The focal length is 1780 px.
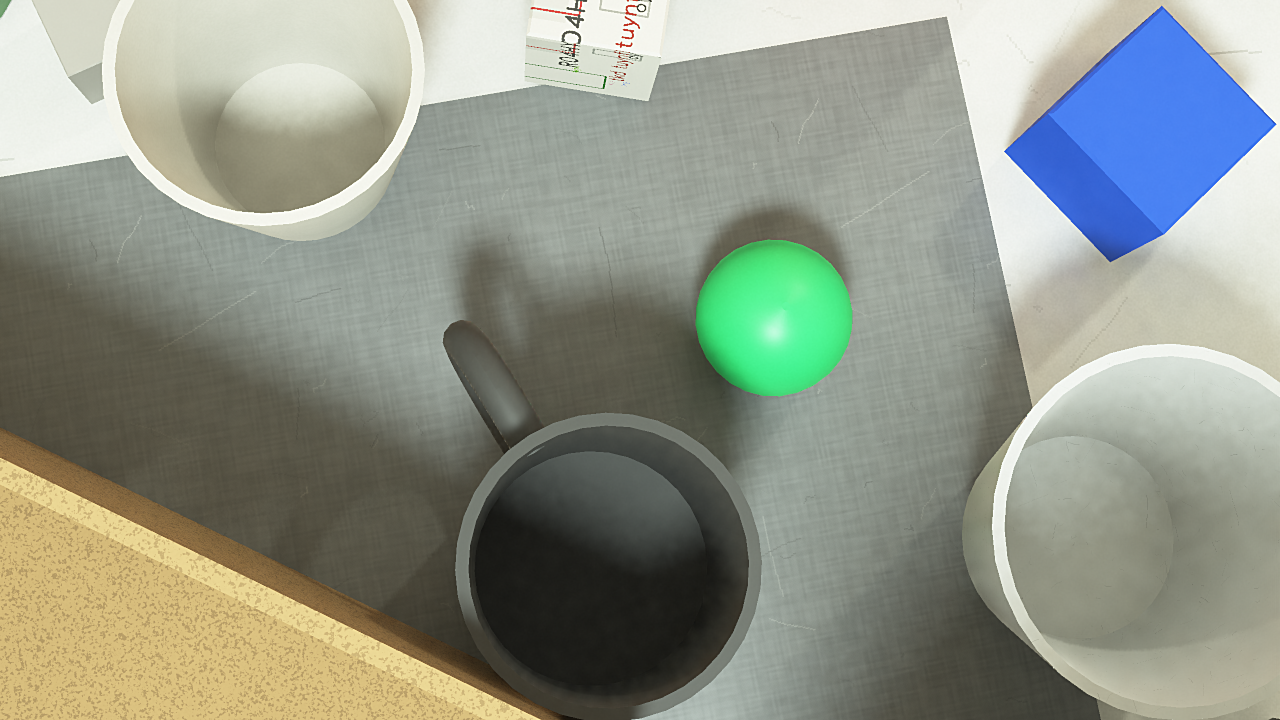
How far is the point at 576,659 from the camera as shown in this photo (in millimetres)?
490

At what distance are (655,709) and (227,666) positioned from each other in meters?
0.140

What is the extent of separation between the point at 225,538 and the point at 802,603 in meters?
0.160

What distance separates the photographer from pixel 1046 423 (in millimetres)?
477

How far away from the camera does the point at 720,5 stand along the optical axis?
0.521 metres

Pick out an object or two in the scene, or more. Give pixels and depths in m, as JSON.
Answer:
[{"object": "cup", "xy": [266, 105], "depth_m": 0.502}, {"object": "block", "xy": [1140, 137], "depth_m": 0.479}]

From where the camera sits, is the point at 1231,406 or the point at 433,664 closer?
the point at 433,664

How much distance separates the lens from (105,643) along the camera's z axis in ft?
1.583

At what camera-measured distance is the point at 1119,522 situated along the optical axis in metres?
0.506

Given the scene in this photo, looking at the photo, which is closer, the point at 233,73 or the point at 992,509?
the point at 992,509

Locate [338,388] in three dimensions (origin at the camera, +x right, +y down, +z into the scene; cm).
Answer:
(-8.4, 0.8, 49.8)

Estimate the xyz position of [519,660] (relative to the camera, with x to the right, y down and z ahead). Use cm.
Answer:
(-3.3, 8.2, 48.9)

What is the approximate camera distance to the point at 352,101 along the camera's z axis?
1.655 feet

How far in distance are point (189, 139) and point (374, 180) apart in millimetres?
79

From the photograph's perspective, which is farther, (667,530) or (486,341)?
(667,530)

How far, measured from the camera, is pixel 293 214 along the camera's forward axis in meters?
0.423

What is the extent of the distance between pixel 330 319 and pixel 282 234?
0.138ft

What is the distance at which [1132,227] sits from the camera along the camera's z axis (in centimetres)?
48.9
